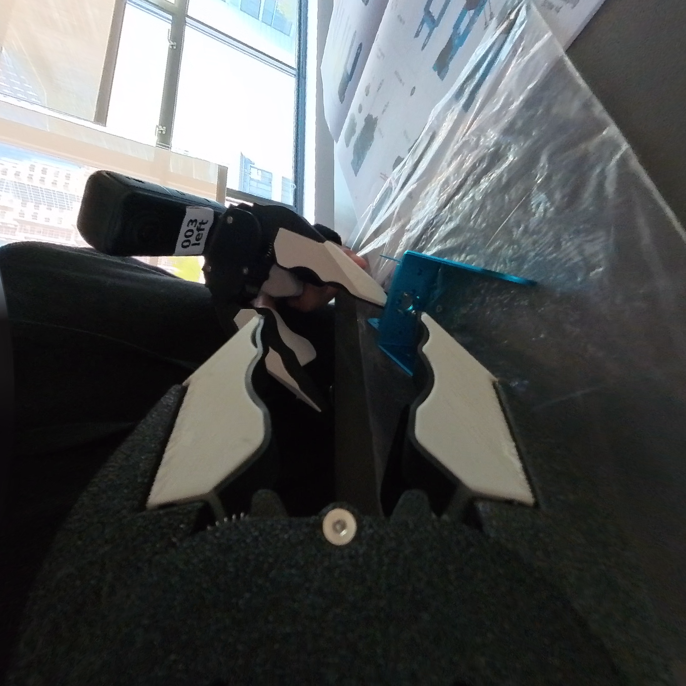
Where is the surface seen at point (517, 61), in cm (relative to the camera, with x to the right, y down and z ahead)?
(7.8, -12.6, 12.9)

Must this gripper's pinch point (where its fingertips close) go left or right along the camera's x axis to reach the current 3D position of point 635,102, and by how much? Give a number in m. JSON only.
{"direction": "right", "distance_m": 0.093}

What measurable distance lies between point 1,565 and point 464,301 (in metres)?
0.295

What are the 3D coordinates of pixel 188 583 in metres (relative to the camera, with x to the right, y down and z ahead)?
(-0.024, 0.037, 0.045)

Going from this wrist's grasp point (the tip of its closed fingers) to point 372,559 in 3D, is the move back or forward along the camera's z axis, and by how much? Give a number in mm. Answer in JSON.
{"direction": "back", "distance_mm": 105}

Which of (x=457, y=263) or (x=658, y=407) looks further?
(x=457, y=263)

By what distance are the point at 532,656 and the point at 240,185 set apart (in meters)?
2.323

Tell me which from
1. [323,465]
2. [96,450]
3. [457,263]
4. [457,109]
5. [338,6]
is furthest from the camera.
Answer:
[338,6]

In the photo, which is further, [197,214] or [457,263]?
[197,214]

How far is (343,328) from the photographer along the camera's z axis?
27.4cm

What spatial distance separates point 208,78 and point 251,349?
9.078ft

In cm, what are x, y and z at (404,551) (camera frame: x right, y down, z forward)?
(1.0, 3.5, 4.8)

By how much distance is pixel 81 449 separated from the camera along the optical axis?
20.8 cm

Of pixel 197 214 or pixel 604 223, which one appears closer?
pixel 604 223

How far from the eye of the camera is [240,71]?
2.112 metres

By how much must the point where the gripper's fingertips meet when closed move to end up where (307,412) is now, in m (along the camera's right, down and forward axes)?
(-0.034, 0.083, 0.126)

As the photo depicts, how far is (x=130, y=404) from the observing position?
0.235m

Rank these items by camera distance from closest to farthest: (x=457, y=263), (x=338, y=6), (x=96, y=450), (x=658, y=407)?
(x=658, y=407)
(x=457, y=263)
(x=96, y=450)
(x=338, y=6)

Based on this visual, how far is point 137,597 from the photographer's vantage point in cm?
4.3

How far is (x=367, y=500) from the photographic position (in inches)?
8.41

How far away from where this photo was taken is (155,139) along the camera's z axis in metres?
1.736

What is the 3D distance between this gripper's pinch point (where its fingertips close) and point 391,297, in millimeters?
32

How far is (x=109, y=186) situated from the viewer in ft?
0.501

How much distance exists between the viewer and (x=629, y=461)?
0.086 m

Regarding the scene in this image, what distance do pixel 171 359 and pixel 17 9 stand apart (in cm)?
241.4

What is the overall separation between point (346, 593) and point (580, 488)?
5.3cm

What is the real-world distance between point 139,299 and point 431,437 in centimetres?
30.2
